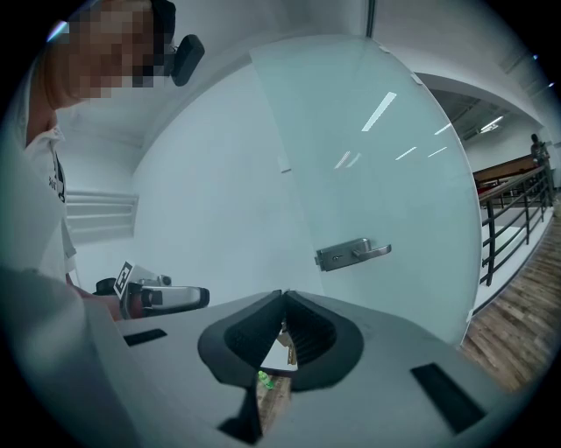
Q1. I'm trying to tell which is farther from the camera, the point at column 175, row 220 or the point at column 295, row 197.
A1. The point at column 175, row 220

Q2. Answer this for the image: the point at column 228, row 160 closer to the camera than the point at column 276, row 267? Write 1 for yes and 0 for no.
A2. 0

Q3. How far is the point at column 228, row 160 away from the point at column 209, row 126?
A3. 310 mm

